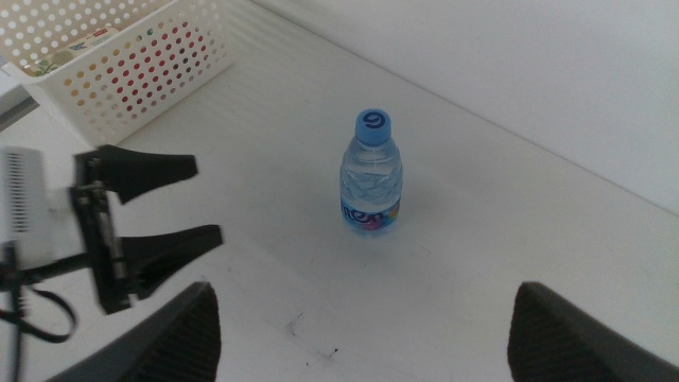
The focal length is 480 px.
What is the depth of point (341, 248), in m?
0.550
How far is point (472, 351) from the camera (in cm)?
48.4
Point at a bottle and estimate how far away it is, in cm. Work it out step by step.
Pixel: (371, 171)
Edge pixels: (341, 172), (402, 172)
Span in pixels = 402 − 341 = 61 px
Actual span ≈ 6.1 cm
Depth = focal length × actual span ÷ span in pixels = 480 × 6.1 ÷ 61 = 48.0 cm
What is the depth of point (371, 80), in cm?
70.0
